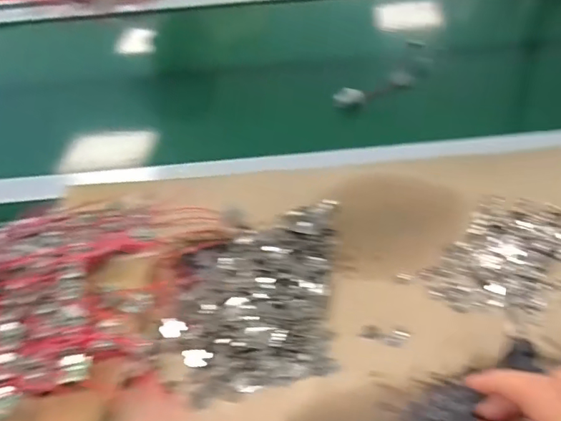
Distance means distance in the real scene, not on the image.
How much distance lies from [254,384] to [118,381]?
4.14 inches

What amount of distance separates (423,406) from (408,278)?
119 mm

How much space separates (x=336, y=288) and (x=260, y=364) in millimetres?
94

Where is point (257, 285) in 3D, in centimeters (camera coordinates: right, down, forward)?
(-1.8, 6.5, 44.1)

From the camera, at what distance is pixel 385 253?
0.466 meters

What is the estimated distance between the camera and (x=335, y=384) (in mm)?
388

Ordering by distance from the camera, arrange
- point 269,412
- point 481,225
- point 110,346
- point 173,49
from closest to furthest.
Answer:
point 269,412
point 110,346
point 481,225
point 173,49

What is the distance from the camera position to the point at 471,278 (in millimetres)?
433

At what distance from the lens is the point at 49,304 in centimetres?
45.5

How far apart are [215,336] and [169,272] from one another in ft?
0.293

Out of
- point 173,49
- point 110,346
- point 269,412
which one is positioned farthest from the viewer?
point 173,49

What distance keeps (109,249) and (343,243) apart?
216 millimetres

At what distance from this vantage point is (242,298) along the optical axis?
43.1 cm

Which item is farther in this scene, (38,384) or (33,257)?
(33,257)

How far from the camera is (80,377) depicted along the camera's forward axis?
0.405 metres

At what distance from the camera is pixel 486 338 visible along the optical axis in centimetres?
38.7

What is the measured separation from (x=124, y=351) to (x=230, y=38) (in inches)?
47.84

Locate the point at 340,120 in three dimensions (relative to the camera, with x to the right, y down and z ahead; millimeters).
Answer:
(146, -206, 1216)

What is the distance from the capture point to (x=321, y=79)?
1225 mm

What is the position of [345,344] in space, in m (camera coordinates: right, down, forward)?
(0.054, 0.110, 0.408)

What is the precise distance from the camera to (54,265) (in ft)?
1.610

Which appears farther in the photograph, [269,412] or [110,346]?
[110,346]

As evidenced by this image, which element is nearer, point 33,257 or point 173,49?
point 33,257
